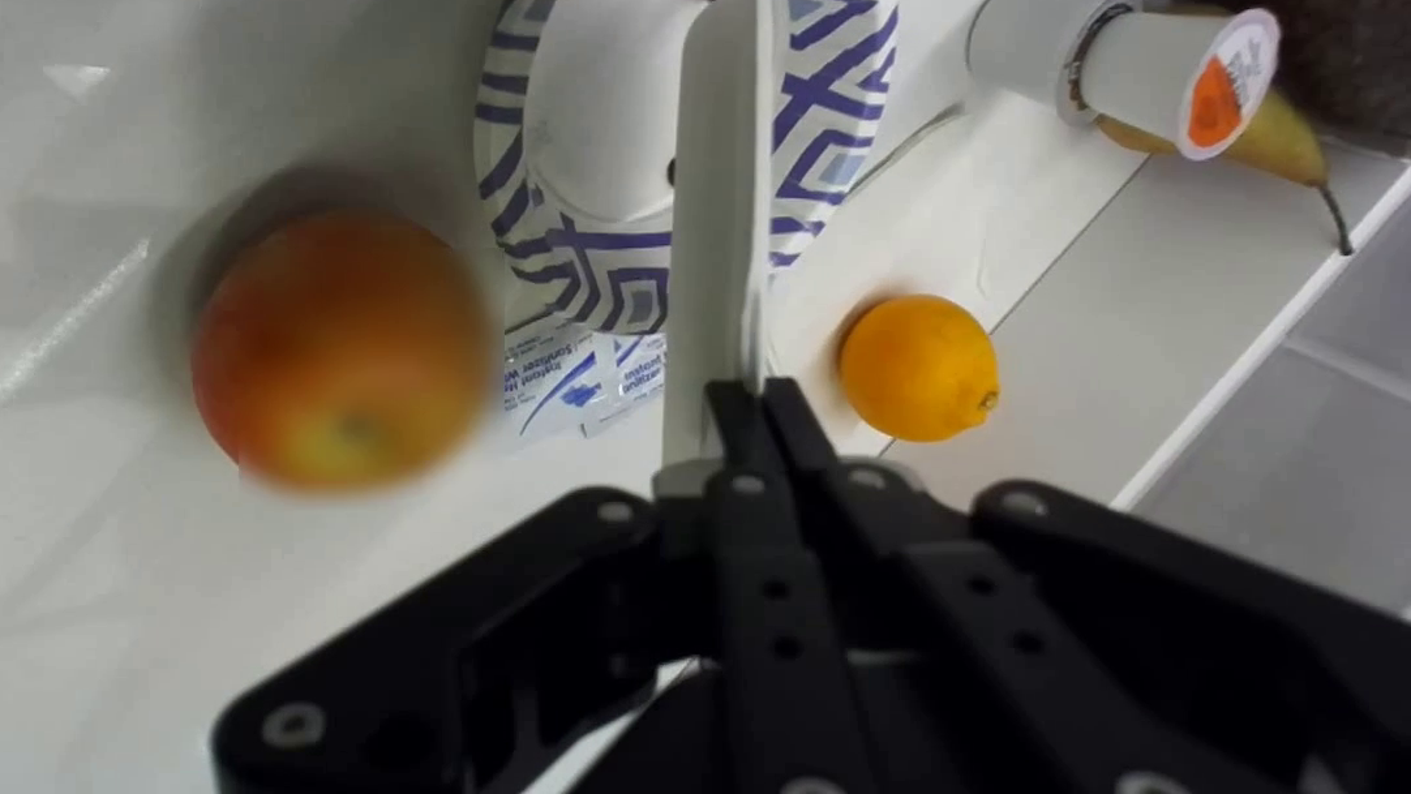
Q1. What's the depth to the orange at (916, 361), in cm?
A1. 40.7

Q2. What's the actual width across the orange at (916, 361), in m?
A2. 0.066

